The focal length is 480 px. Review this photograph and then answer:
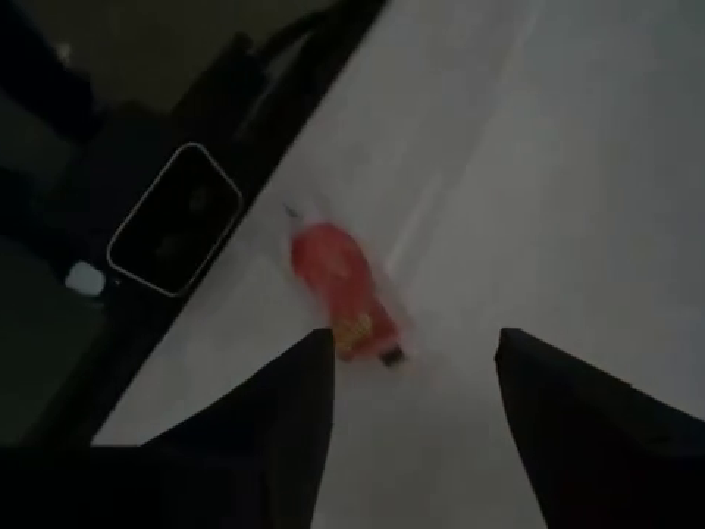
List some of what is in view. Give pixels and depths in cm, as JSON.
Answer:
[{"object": "lone red wrapped candy", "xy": [341, 294], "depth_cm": 15.7}]

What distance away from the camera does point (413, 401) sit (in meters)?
0.15

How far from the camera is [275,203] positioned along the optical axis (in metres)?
0.17

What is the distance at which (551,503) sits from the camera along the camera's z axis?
7.9 cm

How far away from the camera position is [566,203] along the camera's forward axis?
0.17 m

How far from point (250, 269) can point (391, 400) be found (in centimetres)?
6.6

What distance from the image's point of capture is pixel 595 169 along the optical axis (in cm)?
17.1

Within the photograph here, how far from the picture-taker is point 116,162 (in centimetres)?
13.5

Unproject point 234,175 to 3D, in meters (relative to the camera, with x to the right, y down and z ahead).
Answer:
(-0.039, -0.030, 0.162)

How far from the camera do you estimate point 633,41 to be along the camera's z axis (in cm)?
18.5

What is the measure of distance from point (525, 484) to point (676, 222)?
0.11 m

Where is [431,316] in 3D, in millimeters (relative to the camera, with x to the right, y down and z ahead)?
(27, 18, 161)

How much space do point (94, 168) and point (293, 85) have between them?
0.267 ft

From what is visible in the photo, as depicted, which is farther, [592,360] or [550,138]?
[550,138]

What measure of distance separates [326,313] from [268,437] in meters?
0.10

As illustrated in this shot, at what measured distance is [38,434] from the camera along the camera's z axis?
0.557 ft

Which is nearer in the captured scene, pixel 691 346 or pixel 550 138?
pixel 691 346

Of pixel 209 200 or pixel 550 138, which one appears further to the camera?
pixel 550 138
